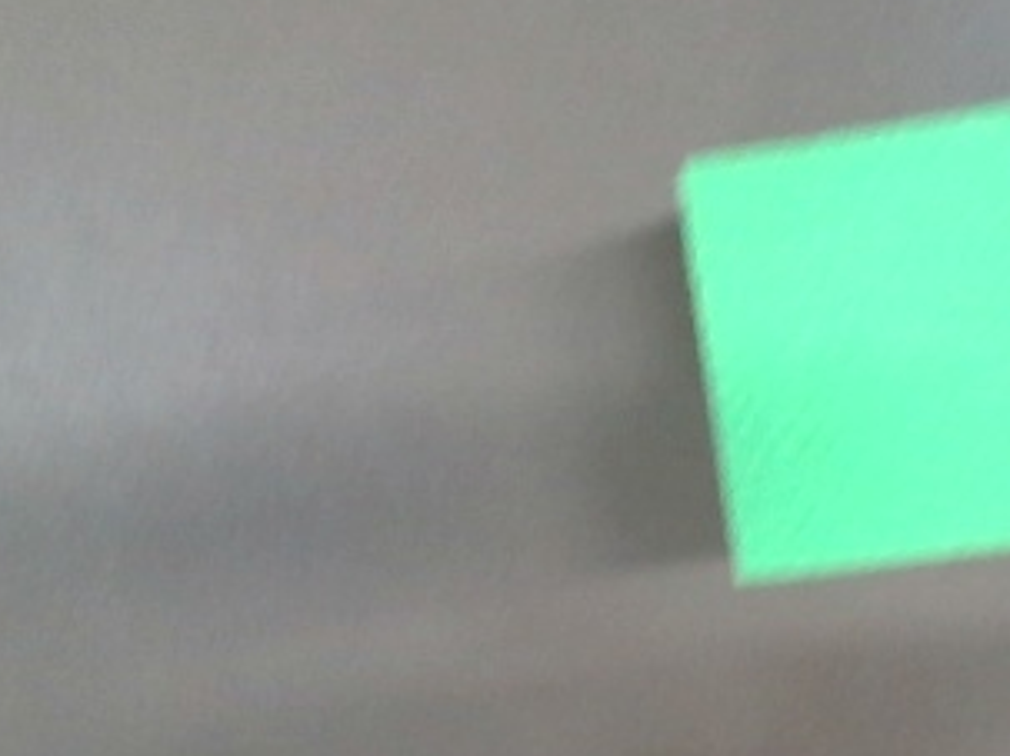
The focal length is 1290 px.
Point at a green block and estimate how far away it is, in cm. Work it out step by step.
Location: (918, 291)
Opposite edges: (896, 124), (954, 556)
Apparent size = √((954 - 896)² + (556 - 124)²) = 436 px
Physical size ≈ 6.1 cm
Distance from the camera = focal length × physical size / apparent size = 1290 × 6.1 / 436 = 18.0 cm
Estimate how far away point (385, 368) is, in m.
0.251
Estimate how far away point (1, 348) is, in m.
0.259
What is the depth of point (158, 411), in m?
0.257
